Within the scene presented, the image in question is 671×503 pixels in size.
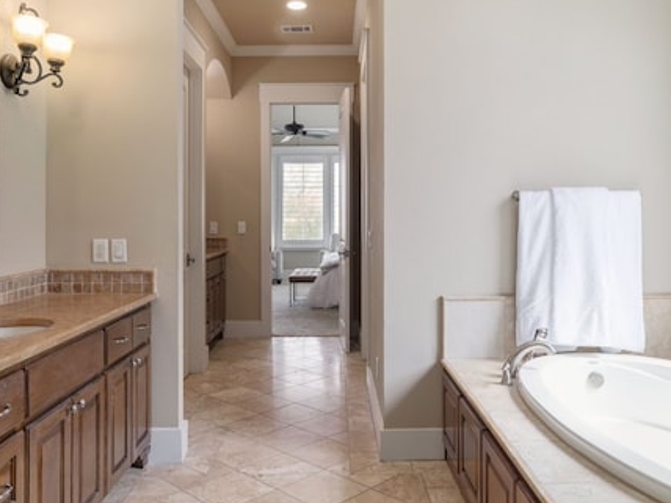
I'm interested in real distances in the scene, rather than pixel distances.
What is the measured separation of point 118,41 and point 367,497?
2.41m

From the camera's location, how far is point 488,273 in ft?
9.12

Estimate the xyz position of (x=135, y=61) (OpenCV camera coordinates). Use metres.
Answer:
(-0.96, -0.92, 2.80)

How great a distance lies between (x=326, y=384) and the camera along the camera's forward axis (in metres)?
4.18

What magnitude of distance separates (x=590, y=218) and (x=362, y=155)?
226 centimetres

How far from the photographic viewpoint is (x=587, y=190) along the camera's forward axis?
8.66 feet

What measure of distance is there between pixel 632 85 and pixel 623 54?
6.3 inches

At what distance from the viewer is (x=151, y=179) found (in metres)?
2.82

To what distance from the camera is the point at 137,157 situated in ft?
9.24

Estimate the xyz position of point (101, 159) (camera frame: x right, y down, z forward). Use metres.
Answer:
(-1.13, -0.45, 2.81)

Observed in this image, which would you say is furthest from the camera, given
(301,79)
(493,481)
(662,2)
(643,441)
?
(301,79)

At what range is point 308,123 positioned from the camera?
985 cm

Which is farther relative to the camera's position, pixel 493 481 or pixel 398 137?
pixel 398 137

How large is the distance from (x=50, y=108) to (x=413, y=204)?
1.80 m

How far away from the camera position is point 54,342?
1.81 metres

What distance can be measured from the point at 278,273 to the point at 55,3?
24.8 feet

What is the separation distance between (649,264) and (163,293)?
239 cm

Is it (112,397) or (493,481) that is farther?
(112,397)

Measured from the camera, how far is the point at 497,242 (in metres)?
2.77

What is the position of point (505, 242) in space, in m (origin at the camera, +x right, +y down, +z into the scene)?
(0.83, -0.05, 2.76)

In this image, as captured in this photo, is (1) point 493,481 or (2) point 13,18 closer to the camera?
(1) point 493,481

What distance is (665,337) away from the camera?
2.73 meters

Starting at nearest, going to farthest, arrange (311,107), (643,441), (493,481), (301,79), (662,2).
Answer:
(493,481) < (643,441) < (662,2) < (301,79) < (311,107)
